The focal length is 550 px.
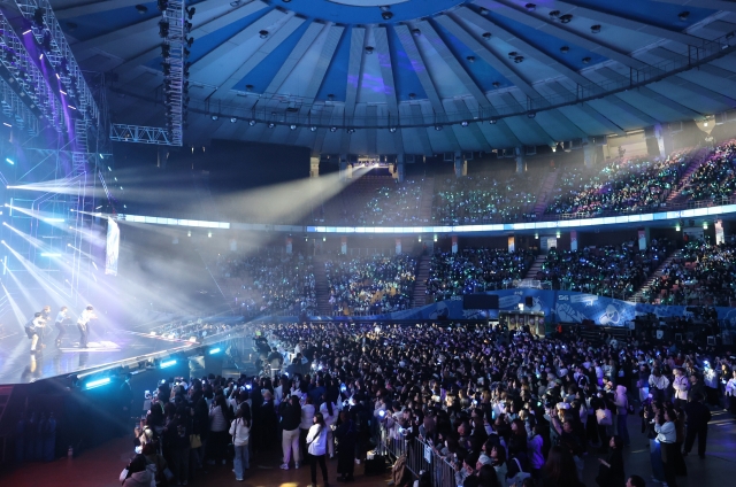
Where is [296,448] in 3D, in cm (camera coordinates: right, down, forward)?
(-135, 387, 1027)

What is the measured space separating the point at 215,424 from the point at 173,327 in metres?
19.0

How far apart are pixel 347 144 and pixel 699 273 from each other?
24.4 metres

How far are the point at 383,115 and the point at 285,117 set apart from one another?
614 cm

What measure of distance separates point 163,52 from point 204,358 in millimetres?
10792

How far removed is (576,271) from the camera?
34.2 meters

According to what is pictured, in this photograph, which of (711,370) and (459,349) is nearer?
(711,370)

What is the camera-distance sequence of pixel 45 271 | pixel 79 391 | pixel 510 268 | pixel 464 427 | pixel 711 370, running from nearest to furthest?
1. pixel 464 427
2. pixel 79 391
3. pixel 711 370
4. pixel 45 271
5. pixel 510 268

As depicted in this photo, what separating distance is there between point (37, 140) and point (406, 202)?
29.1m

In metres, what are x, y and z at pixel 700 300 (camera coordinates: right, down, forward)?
(15.26, 2.61, 25.00)

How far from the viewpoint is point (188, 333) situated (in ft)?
86.1

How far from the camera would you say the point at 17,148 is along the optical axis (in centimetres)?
1939

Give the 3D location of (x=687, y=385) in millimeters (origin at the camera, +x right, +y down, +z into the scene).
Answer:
(7044, 3135, 12039)

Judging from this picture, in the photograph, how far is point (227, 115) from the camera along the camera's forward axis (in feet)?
106

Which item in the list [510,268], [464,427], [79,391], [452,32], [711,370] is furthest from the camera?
[510,268]

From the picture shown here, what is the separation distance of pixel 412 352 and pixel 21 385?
37.6 feet

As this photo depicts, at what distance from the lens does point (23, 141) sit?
1980cm

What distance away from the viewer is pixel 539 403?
10797mm

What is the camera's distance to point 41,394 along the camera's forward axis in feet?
36.9

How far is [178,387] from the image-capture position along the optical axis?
37.7ft

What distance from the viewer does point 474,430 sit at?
816 cm

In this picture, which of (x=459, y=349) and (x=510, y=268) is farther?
(x=510, y=268)

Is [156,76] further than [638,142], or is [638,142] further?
[638,142]
